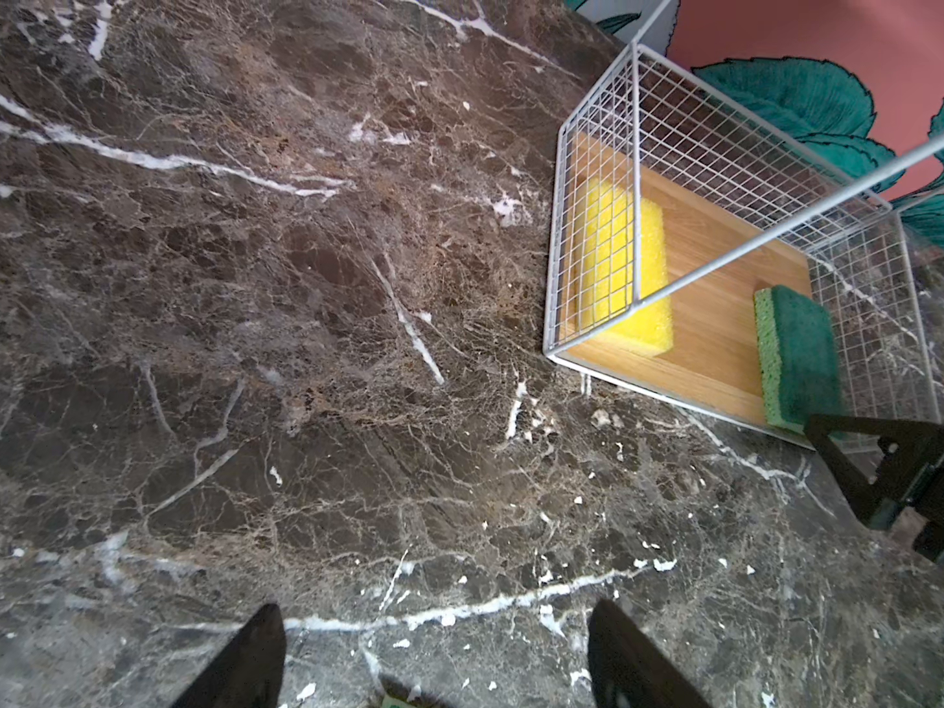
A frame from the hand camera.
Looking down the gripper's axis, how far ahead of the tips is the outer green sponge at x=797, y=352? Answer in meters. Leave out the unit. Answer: 0.271
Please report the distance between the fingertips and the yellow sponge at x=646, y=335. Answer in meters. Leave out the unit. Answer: 0.270
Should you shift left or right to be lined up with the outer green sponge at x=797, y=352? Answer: right
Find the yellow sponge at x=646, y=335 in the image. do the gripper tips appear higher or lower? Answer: lower
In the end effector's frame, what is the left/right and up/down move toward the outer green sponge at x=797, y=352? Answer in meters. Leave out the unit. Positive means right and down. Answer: (0.304, 0.059)
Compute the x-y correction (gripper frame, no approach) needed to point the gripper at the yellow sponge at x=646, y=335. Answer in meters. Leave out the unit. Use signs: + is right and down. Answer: (0.149, 0.026)
